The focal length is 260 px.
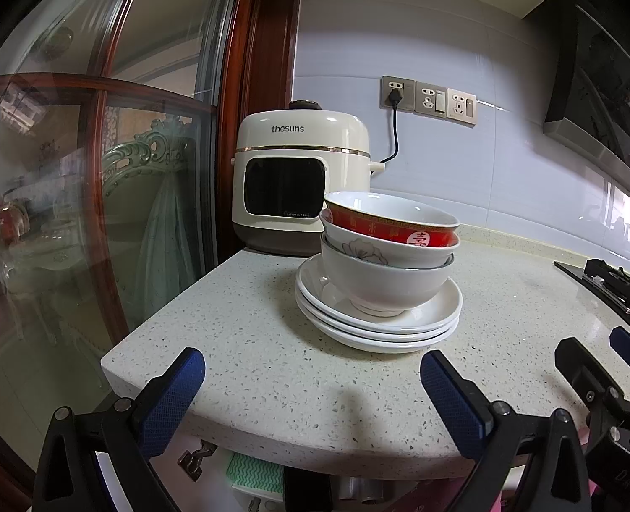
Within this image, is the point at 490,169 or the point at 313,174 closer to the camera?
the point at 313,174

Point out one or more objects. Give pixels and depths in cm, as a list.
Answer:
- speckled counter (283, 363): 15.7 cm
- cream rice cooker (302, 187): 31.2 cm
- red-banded bowl (389, 227): 14.0 cm

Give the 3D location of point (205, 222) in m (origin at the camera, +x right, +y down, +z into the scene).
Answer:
(-0.234, -0.074, 0.515)

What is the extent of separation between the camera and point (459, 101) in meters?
0.481

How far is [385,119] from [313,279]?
50.6 centimetres

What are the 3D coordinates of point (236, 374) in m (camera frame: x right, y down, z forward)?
(-0.049, 0.073, 0.143)

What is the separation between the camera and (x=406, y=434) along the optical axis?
0.341 ft

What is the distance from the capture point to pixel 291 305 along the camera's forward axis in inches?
9.20

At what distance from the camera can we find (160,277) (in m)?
0.494

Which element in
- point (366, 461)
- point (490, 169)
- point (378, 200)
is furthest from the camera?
point (490, 169)

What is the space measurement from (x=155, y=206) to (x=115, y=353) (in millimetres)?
389

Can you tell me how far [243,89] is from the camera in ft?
1.594

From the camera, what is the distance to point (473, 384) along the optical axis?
71 mm

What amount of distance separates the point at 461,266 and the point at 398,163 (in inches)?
12.09

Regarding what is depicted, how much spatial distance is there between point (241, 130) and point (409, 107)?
418 millimetres

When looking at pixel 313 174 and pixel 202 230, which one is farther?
pixel 202 230

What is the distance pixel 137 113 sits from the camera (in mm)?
277

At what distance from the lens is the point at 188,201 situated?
52.7cm
